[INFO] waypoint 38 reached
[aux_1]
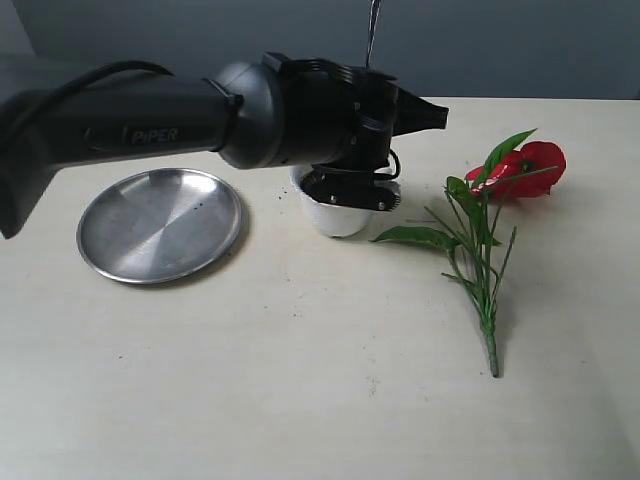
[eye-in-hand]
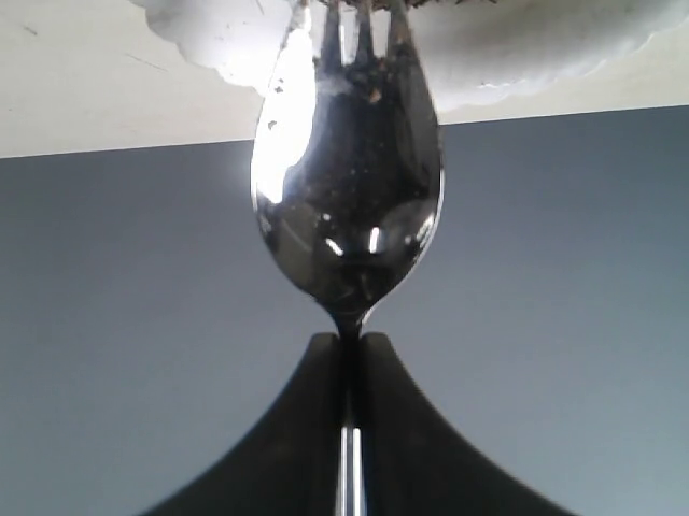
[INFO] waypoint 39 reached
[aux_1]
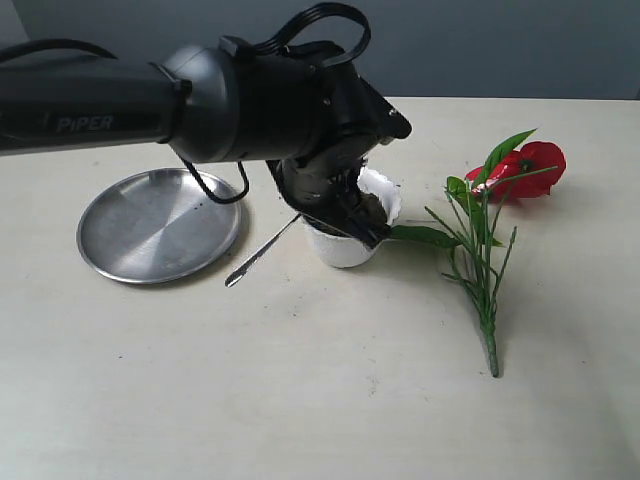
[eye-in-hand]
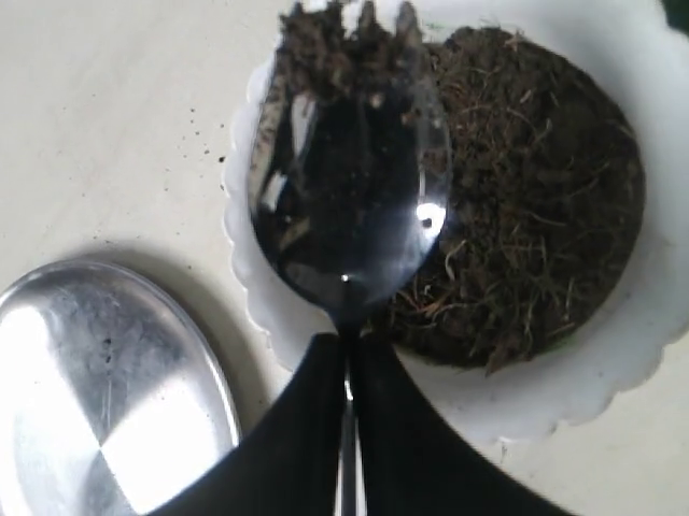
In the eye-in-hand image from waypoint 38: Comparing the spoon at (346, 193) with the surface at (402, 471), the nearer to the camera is the surface at (402, 471).
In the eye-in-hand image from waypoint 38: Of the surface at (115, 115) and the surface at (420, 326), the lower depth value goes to the surface at (115, 115).
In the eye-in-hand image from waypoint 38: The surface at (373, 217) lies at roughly 11 centimeters from the camera.
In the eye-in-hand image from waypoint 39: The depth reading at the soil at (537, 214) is 14 centimeters.
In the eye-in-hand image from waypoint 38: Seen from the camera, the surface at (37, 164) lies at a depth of 68 centimeters.
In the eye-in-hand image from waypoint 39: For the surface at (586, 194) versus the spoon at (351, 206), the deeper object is the surface at (586, 194).
